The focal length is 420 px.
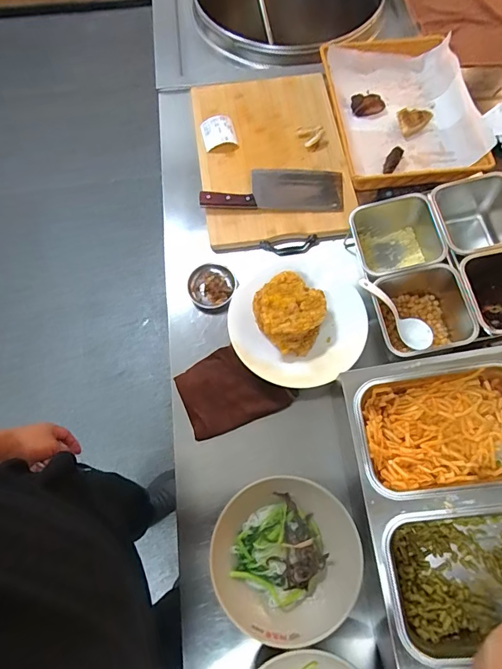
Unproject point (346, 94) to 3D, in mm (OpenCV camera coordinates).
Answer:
(203, -513, 902)

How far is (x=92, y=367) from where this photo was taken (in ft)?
5.360

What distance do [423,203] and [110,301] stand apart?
52.22 inches

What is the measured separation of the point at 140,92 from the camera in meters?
1.789

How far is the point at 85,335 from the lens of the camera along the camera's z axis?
5.517 feet

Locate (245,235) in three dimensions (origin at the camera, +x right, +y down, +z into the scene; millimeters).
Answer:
(-11, -198, 848)

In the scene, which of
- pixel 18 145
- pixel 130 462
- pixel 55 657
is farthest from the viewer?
pixel 18 145

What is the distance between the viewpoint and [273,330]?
2.333 feet

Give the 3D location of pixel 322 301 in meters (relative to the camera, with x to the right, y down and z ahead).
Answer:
(0.122, -0.056, 0.721)

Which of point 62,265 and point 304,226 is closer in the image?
point 304,226

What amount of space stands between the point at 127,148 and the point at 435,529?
6.079 feet

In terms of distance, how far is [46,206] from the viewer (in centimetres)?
188.2

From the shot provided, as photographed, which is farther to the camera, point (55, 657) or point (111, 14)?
point (111, 14)

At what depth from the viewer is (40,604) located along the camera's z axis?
0.308 metres

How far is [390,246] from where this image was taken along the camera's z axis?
79.7 centimetres

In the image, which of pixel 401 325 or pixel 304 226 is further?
pixel 304 226

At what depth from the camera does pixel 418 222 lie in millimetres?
748

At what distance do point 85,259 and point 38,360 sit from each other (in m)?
0.461

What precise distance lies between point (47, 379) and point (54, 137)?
118.1 centimetres

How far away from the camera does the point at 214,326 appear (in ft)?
2.648

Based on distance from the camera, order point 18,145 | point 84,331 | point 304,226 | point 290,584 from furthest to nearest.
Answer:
point 18,145 > point 84,331 > point 304,226 > point 290,584

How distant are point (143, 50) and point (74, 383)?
4.450ft

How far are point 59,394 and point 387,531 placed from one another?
1376mm
